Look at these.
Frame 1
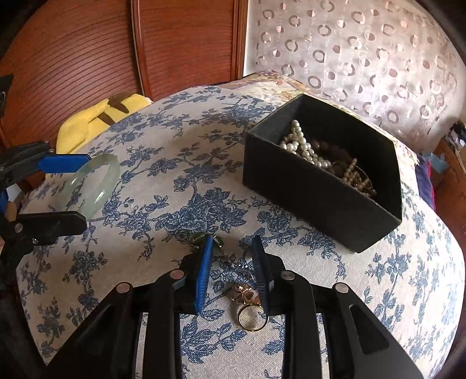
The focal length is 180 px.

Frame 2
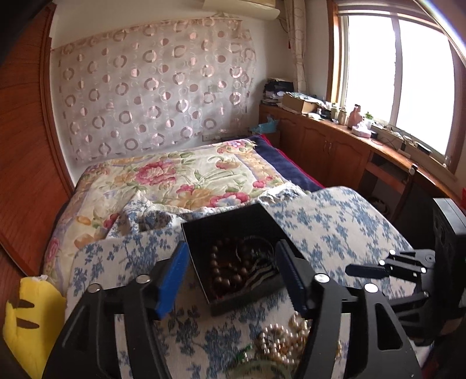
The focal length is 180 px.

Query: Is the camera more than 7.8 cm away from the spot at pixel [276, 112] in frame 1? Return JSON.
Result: {"result": true}
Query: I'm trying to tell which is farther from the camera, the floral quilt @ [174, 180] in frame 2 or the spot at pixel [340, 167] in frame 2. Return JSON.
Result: {"result": "spot at pixel [340, 167] in frame 2"}
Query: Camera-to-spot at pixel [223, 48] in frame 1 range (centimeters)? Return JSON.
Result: {"result_cm": 86.9}
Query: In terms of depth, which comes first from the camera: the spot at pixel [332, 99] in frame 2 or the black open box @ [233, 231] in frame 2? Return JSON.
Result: {"result": "black open box @ [233, 231] in frame 2"}
